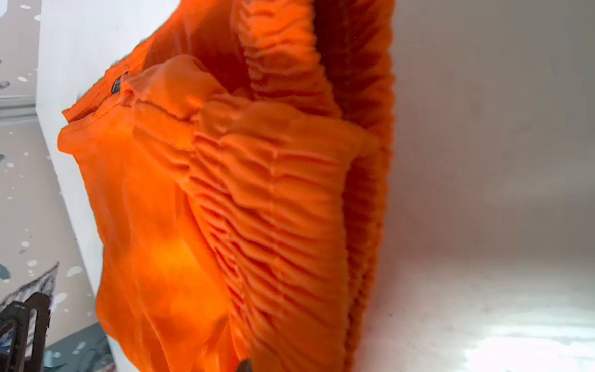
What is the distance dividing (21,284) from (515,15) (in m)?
0.86

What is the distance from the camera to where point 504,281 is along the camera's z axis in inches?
4.29

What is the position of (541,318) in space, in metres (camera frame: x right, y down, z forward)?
(0.073, 0.037, 0.104)

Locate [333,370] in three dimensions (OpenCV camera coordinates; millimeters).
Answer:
(7, 34, 68)

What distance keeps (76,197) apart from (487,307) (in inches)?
26.04

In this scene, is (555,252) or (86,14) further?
(86,14)

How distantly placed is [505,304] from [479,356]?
0.075ft

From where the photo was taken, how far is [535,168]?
0.10 metres

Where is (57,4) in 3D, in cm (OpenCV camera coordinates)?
(-29.3, -20.7, 40.3)

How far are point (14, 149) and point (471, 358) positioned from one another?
0.89 metres

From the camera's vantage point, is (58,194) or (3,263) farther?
(58,194)

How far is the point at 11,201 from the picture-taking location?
0.68 m

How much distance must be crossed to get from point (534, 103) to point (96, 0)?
35.9 cm

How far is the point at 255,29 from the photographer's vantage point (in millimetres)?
83

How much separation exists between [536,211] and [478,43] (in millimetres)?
48

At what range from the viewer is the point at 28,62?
0.62 metres

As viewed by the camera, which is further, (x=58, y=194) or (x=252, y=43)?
(x=58, y=194)

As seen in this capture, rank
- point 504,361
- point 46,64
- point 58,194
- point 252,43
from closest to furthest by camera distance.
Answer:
point 252,43, point 504,361, point 46,64, point 58,194

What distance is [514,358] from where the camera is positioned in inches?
4.42

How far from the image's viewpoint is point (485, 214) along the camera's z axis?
4.28 inches

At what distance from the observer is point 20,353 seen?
28.8 cm

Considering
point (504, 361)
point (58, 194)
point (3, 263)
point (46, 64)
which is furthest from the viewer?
point (58, 194)

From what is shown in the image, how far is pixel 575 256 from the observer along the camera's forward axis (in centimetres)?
9.4
